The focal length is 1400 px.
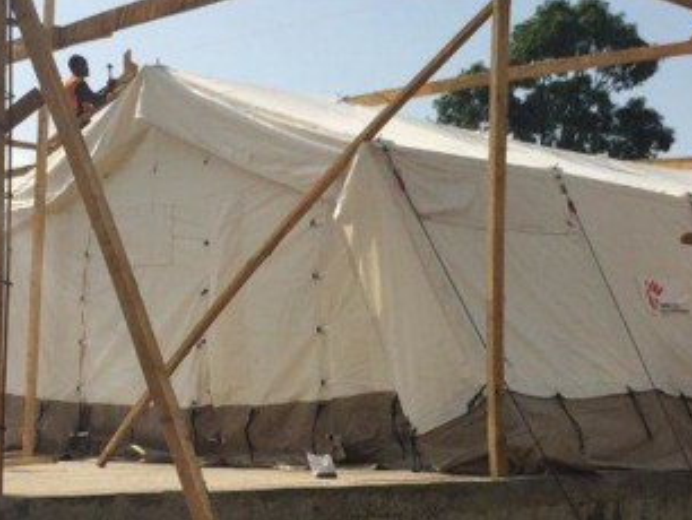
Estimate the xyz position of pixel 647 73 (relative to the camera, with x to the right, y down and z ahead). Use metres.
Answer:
(7.24, -4.47, 33.47)

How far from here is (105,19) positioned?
9326 millimetres

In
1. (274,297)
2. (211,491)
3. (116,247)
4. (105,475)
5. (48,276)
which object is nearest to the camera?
(116,247)

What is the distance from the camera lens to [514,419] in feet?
28.6

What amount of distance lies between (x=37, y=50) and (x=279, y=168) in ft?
17.0

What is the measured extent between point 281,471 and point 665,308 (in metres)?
3.65

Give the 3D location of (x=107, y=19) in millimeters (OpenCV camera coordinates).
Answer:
(-1545, -1562, 9309)

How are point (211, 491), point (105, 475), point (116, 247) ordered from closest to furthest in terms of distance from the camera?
point (116, 247), point (211, 491), point (105, 475)

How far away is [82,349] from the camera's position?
12.0 metres

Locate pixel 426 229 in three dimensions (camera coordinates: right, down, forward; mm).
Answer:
(563, -211, 9797)

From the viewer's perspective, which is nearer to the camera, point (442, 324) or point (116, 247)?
point (116, 247)

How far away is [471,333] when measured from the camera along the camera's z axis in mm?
9322

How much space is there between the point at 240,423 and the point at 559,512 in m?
3.02

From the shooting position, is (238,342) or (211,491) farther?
(238,342)

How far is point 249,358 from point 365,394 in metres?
1.18

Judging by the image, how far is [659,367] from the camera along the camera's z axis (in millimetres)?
10665

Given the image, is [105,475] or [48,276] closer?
[105,475]

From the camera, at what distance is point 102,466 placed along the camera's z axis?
31.3 feet

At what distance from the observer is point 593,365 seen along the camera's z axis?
32.8 feet

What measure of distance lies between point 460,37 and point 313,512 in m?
3.40

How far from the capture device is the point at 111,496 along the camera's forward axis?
6307mm

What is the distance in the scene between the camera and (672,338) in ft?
36.3

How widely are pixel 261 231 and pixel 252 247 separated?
0.16 m
